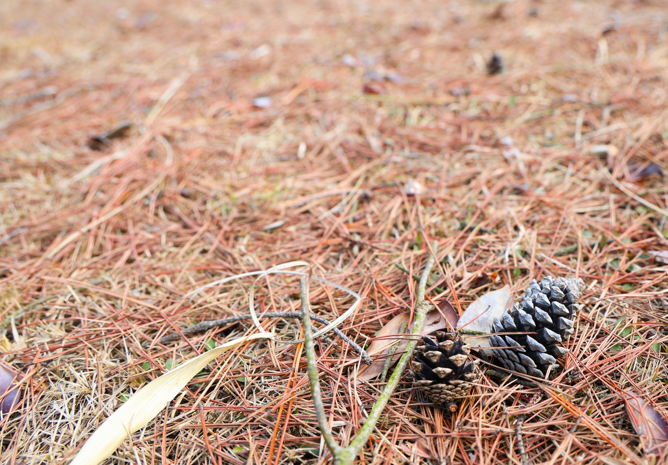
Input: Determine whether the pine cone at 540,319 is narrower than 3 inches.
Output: Yep
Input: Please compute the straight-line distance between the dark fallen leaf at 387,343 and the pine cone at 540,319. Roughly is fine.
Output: Around 3 inches
